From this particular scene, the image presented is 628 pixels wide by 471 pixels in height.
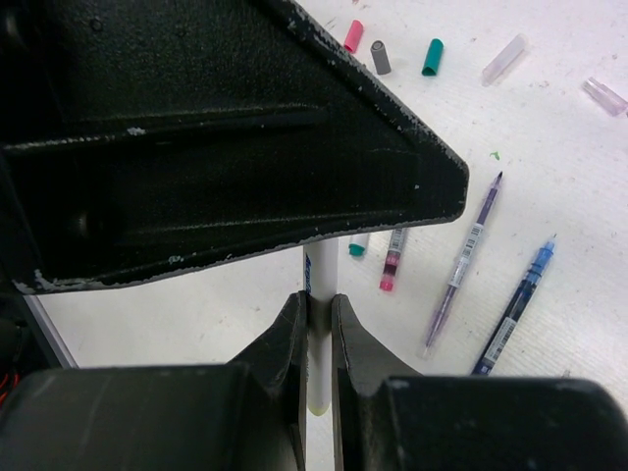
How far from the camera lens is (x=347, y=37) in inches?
14.54

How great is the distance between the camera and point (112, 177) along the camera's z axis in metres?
0.072

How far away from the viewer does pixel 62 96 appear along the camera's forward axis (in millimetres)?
66

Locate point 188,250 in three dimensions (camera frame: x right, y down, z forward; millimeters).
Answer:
(-25, 2, 73)

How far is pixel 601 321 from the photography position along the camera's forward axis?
0.777 feet

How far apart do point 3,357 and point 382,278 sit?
367mm

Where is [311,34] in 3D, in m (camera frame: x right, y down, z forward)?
(-0.002, -0.036, 0.067)

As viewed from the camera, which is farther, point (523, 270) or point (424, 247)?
point (424, 247)

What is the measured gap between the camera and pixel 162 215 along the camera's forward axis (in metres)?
0.076

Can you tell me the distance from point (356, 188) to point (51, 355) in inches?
16.67

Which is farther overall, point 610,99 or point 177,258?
point 610,99

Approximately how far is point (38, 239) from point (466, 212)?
0.271m

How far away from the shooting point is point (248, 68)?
0.068 m

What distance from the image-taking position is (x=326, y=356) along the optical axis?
146 millimetres

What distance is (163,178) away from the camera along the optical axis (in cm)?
7.3

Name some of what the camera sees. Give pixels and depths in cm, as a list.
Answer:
- white pen (319, 368): 14.8 cm
- green cap (433, 58): 32.8 cm
- blue pen (514, 306): 25.0 cm
- purple pen (465, 257): 26.9 cm
- red pen (392, 262): 28.4 cm
- grey cap (380, 58): 33.5 cm

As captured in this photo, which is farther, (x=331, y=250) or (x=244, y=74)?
(x=331, y=250)
